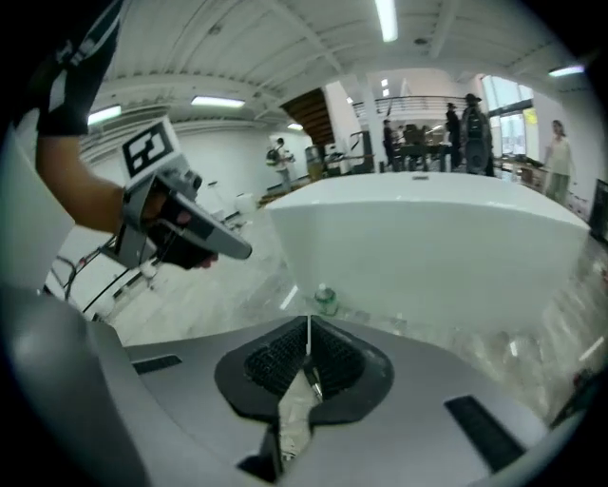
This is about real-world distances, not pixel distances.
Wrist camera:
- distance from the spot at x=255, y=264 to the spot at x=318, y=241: 3 feet
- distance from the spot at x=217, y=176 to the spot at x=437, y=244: 16 feet
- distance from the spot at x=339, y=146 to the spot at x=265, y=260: 12 feet
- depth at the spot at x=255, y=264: 5 feet
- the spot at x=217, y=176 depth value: 11 feet
